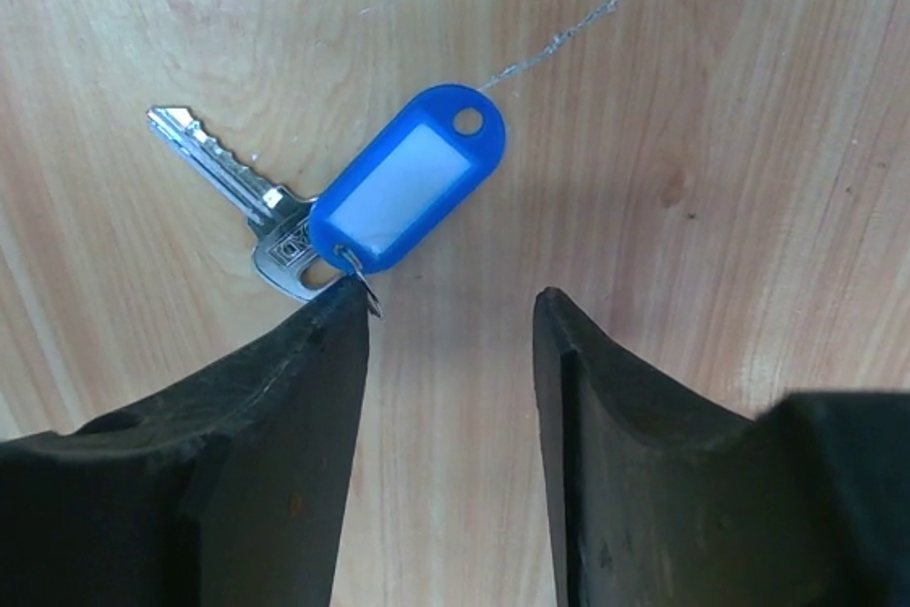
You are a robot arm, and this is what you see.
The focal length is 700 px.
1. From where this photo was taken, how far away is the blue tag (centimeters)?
~13.9 centimeters
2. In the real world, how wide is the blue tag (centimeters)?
~2.2 centimeters
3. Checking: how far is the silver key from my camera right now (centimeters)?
~14.6 centimeters
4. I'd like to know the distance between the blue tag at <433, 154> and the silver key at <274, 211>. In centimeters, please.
~3.6 centimeters
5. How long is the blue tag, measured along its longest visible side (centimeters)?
~4.8 centimeters
